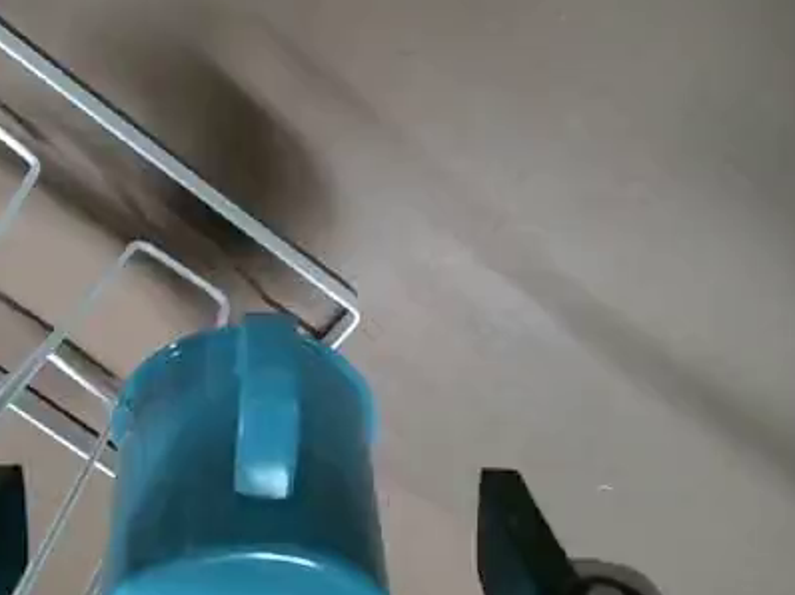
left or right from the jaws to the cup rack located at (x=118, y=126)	Left
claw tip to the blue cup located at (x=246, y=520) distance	1.0 centimeters
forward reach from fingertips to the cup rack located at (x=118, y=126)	15.2 centimeters
